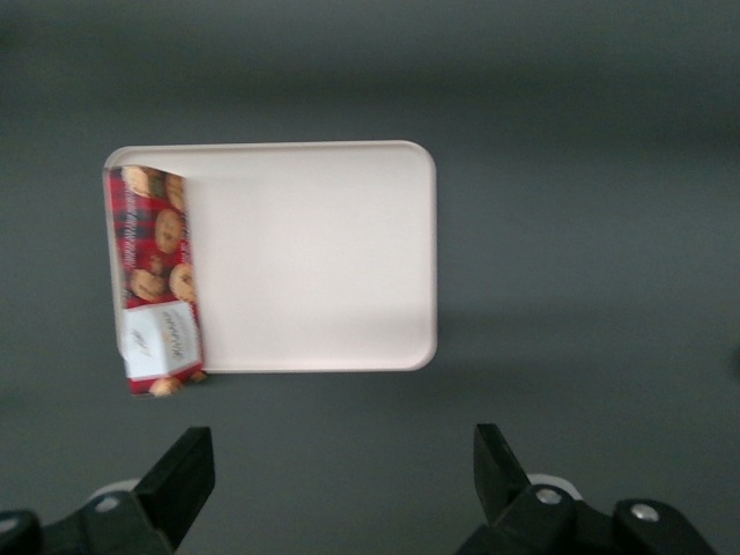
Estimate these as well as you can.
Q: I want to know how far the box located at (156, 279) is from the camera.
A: Approx. 41.2 cm.
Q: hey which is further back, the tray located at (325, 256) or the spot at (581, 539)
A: The tray located at (325, 256).
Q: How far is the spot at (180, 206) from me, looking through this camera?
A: Approx. 44.7 cm.
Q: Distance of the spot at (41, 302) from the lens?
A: Approx. 47.4 cm.
